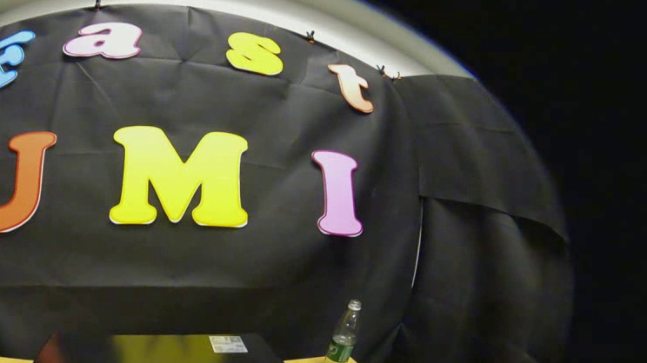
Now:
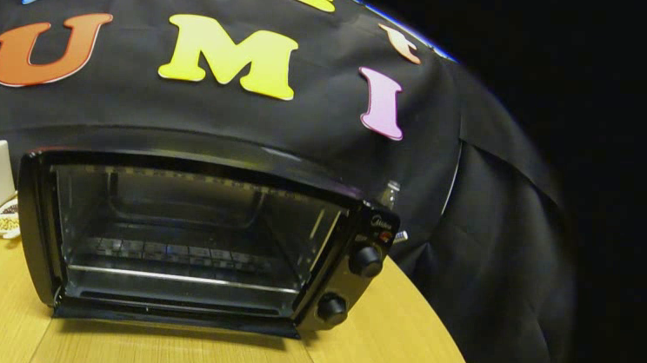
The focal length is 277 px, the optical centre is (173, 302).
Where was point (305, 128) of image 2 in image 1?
[264, 257]
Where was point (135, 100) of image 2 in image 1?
[91, 254]
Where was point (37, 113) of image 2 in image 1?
[1, 270]
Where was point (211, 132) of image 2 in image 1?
[169, 283]
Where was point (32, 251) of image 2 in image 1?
out of view
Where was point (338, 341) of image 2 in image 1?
out of view
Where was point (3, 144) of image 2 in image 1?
out of view
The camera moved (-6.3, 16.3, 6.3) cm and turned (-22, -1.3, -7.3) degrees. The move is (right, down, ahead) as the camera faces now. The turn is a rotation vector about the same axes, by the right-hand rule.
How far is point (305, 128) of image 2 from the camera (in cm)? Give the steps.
Same point in image 1: (264, 257)
Lens distortion: too large to triangulate
Depth by eye: about 51.6 cm
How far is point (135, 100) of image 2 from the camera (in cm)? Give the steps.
Same point in image 1: (91, 254)
Lens distortion: too large to triangulate
Depth by eye: about 48.0 cm
